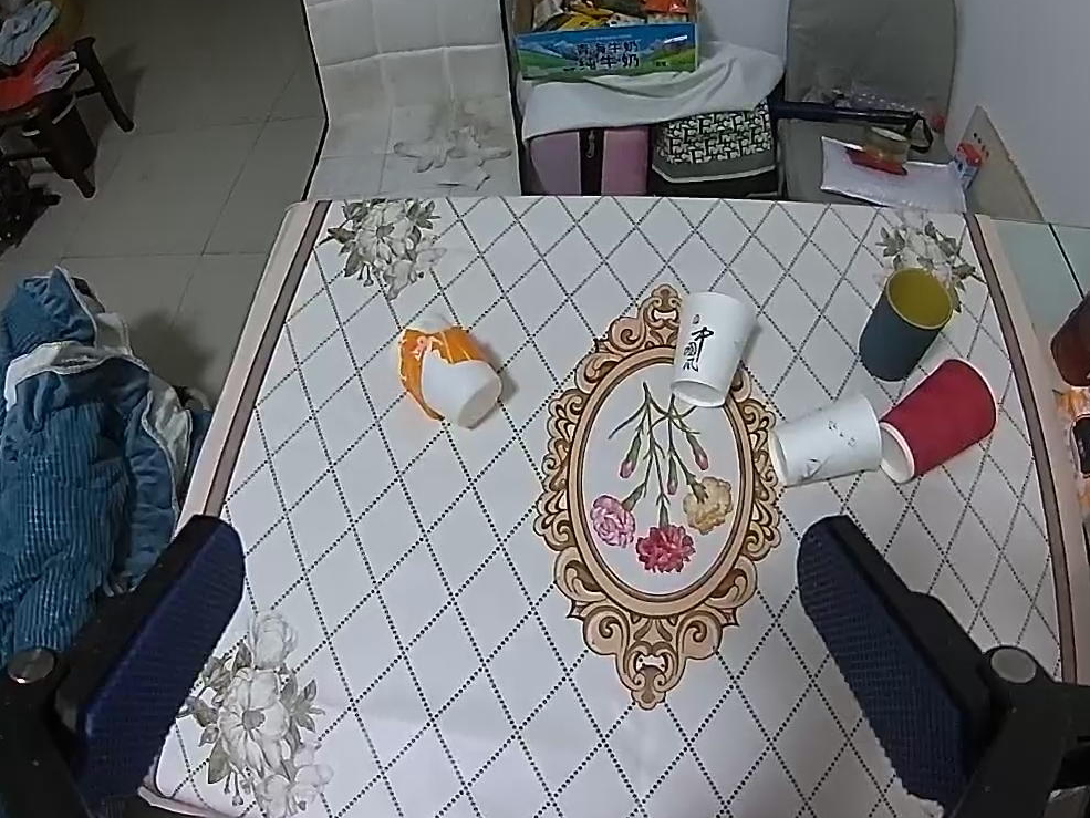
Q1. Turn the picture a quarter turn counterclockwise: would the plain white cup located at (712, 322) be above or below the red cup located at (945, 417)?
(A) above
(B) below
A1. (B) below

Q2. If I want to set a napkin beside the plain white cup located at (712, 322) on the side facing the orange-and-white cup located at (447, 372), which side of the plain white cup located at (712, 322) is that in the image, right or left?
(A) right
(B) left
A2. (B) left

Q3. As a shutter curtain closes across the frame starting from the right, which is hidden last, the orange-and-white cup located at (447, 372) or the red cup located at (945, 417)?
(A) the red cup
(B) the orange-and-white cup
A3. (B) the orange-and-white cup

